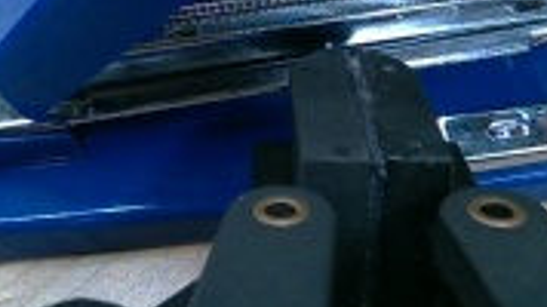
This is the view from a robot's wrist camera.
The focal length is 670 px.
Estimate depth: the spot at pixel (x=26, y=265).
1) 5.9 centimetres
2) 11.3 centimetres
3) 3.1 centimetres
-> 2) 11.3 centimetres
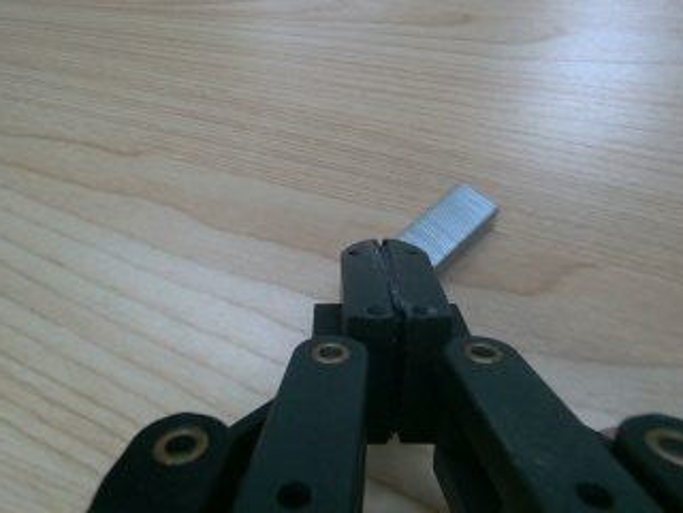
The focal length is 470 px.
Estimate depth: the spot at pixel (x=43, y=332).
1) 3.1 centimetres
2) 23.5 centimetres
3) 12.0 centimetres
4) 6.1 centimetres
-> 3) 12.0 centimetres
